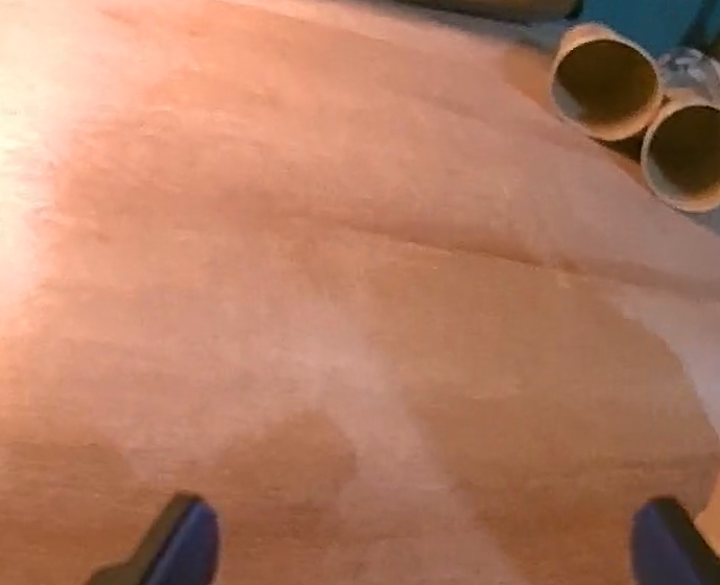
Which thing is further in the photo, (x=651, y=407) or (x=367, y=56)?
(x=367, y=56)

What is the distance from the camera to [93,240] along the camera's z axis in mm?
202

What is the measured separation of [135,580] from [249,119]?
22.4 cm

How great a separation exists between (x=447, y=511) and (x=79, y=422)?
0.110 m

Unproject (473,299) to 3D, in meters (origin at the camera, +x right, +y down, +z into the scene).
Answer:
(0.044, 0.003, 0.250)

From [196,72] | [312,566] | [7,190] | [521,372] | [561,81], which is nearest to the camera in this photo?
[312,566]

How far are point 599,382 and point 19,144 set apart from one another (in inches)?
9.78

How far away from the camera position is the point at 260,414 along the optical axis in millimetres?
184

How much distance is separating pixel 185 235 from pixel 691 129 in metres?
0.334

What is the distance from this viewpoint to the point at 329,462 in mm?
182

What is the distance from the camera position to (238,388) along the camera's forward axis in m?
0.187

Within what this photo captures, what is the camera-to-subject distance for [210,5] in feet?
1.093

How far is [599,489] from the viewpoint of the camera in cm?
21.0

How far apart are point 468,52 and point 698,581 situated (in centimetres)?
39.2

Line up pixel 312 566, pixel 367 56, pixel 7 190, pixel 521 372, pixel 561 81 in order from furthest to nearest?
pixel 561 81 → pixel 367 56 → pixel 521 372 → pixel 7 190 → pixel 312 566

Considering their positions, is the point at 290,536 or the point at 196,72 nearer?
the point at 290,536

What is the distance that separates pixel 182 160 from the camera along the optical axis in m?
0.242

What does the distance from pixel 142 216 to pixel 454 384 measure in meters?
0.124

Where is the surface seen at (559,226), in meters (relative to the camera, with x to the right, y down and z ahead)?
(0.099, -0.034, 0.309)

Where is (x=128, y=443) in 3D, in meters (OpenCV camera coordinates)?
(-0.063, 0.040, 0.163)

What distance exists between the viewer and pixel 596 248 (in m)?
0.309

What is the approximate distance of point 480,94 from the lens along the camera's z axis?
37.5 cm
